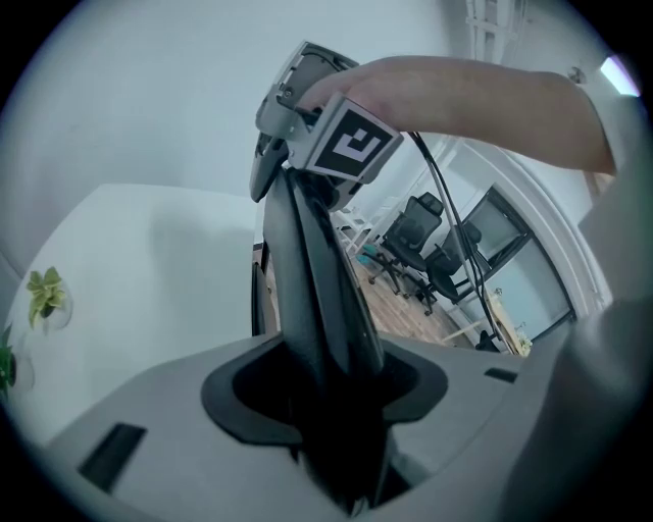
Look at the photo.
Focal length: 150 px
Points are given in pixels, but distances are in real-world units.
range the spot at pixel (335, 187) to the spot at pixel (432, 243) = 2.536m.
nearest pick (the spot at pixel (432, 243), the spot at pixel (231, 332)) = The spot at pixel (231, 332).
camera range to the spot at pixel (370, 160) = 0.118m.
